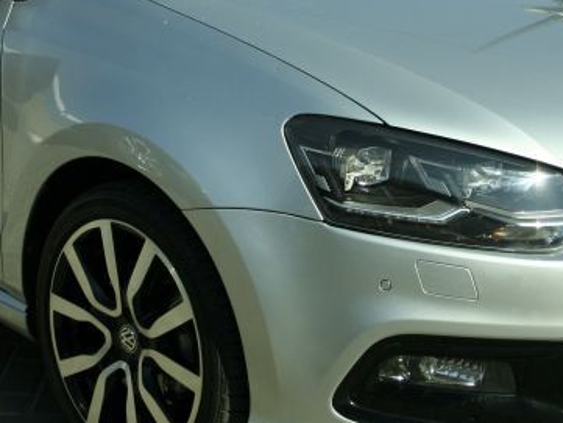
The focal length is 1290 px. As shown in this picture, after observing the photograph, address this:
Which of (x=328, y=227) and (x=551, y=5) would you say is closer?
(x=328, y=227)

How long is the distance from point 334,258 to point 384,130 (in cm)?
29

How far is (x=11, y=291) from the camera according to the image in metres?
3.55

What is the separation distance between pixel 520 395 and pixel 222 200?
0.76 m

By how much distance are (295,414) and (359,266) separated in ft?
1.28

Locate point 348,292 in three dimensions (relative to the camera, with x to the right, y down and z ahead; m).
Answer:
(0.14, 0.17, 2.68)

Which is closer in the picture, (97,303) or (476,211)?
(476,211)

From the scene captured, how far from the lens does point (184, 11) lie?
3.07 meters

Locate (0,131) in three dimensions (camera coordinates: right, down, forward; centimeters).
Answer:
(-73, -21, 336)

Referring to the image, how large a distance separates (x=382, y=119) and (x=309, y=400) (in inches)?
24.5

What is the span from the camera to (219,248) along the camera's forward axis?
9.20 ft

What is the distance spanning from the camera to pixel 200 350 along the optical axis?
116 inches

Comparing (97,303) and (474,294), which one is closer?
(474,294)

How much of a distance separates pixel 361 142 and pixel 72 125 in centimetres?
78

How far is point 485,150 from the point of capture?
2703 mm

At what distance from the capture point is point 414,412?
2811 millimetres

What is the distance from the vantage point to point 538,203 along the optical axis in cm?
270

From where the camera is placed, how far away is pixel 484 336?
270 cm

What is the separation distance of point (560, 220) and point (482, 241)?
171 millimetres

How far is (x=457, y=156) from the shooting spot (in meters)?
2.70

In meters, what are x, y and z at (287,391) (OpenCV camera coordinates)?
(0.01, 0.39, 2.81)
